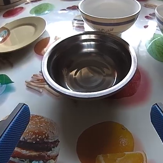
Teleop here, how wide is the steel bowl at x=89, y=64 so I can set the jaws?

0.128 m

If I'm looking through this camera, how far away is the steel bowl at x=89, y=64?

0.236 m

